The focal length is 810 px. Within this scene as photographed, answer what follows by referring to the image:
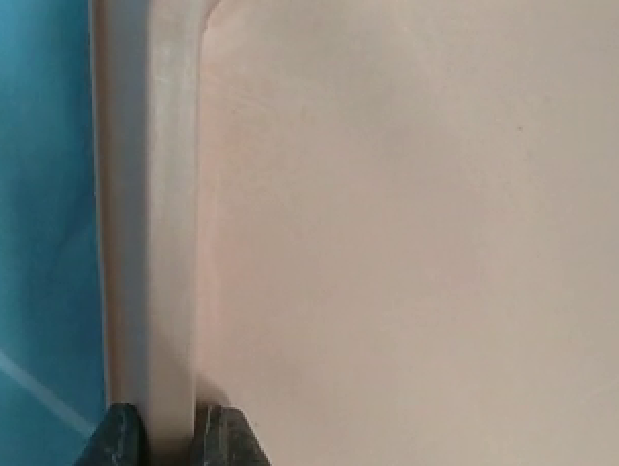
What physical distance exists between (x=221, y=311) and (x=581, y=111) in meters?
0.084

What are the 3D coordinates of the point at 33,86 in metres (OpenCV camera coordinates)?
(-0.051, -0.027, 0.149)

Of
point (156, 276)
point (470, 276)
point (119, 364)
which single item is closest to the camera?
point (156, 276)

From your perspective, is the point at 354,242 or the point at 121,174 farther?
the point at 354,242

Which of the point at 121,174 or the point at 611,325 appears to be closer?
the point at 121,174

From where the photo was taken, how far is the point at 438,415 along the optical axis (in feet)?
0.576

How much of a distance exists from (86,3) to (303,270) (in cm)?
6.4

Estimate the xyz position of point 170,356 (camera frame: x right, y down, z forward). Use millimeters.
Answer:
(-23, 20, 130)

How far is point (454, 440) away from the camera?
178 mm

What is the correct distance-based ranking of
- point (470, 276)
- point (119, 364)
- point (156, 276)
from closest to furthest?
point (156, 276), point (119, 364), point (470, 276)

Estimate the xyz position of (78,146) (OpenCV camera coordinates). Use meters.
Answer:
(-0.044, -0.017, 0.153)

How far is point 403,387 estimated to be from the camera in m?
0.172

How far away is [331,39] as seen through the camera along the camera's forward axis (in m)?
0.153

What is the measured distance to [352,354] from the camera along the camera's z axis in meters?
0.167

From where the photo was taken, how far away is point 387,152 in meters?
0.162

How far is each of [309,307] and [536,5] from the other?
0.072 metres

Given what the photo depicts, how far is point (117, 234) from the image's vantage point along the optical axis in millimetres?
146

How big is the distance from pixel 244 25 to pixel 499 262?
0.239ft

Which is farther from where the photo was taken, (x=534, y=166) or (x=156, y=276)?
(x=534, y=166)

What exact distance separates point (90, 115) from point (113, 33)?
19mm

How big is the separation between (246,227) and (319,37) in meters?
0.037

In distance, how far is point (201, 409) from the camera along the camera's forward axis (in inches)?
5.87

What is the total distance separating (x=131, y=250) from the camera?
5.43 inches
